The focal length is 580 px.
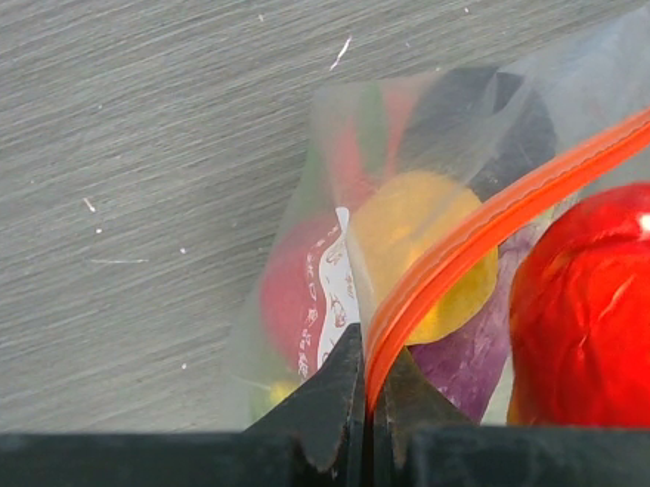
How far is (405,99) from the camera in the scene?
363 millimetres

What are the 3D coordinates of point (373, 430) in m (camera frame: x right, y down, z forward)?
(0.007, 0.029, 0.088)

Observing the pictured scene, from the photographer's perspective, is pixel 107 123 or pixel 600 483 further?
pixel 107 123

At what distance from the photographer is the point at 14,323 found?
38.4 centimetres

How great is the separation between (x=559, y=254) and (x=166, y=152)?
1.055 feet

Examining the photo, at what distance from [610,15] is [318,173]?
208mm

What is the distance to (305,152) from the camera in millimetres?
369

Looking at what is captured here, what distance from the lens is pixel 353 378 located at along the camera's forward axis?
105 mm

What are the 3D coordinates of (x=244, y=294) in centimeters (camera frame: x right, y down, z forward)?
(-5.0, 3.2, 36.9)

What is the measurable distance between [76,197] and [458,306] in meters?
0.28

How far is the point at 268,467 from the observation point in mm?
37

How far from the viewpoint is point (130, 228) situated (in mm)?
379

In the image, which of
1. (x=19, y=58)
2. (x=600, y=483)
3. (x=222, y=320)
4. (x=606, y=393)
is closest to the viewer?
(x=600, y=483)

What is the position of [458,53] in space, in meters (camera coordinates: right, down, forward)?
(0.084, -0.119, 0.362)

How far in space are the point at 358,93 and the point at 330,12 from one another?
2.16 inches

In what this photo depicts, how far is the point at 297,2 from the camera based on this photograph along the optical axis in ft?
1.23

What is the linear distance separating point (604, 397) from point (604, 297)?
0.01 meters

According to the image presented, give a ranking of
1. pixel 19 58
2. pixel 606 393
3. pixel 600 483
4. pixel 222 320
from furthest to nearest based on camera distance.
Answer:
pixel 19 58 → pixel 222 320 → pixel 606 393 → pixel 600 483

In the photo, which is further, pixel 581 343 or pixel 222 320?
pixel 222 320

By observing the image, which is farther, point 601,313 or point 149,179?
point 149,179

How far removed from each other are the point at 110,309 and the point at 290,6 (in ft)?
0.73

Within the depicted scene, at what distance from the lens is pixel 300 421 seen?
0.09 metres

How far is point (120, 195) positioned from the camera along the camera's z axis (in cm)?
38.1
